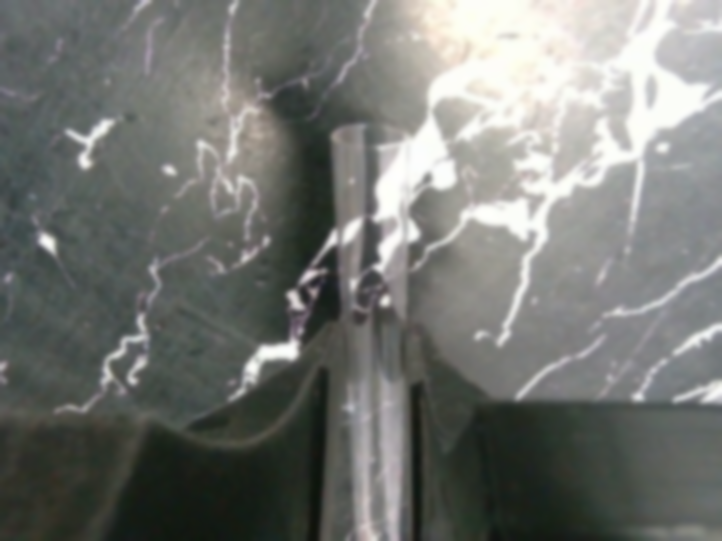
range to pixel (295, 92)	12 cm.
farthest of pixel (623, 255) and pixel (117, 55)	Pixel (623, 255).
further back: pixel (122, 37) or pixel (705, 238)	Pixel (705, 238).
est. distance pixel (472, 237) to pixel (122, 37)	10 cm.
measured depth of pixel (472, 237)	14 cm.
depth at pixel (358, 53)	12 cm.
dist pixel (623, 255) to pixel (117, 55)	15 cm.
